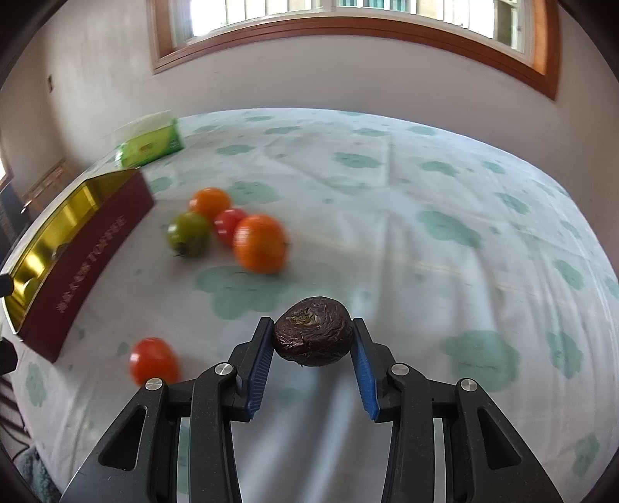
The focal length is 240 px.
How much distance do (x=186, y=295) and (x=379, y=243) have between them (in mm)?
152

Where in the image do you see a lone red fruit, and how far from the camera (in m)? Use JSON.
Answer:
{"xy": [153, 360], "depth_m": 0.098}

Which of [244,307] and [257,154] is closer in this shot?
[244,307]

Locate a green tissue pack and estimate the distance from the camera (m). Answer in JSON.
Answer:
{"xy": [151, 145], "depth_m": 0.319}

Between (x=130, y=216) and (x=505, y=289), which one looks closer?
(x=505, y=289)

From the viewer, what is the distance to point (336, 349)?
0.098m

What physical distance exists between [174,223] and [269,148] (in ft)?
0.680

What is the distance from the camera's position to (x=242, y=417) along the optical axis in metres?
0.064

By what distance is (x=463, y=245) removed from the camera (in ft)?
0.589

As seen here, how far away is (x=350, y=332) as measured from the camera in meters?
0.102

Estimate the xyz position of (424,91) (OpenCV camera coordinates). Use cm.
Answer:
(33.2, -49.8, 50.1)

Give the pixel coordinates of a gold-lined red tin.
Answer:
(89, 240)

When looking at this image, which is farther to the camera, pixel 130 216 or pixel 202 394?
pixel 130 216

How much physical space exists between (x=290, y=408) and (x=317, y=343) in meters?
0.046

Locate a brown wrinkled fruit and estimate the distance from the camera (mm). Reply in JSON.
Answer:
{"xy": [314, 336], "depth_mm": 98}

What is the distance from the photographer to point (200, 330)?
138 millimetres

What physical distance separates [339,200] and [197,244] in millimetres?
135

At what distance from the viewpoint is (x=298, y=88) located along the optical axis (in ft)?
2.026

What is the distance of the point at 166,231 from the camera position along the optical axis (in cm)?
20.4

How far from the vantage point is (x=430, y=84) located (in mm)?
480

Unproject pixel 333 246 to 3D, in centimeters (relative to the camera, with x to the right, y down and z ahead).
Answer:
(1.8, -1.2, 18.2)
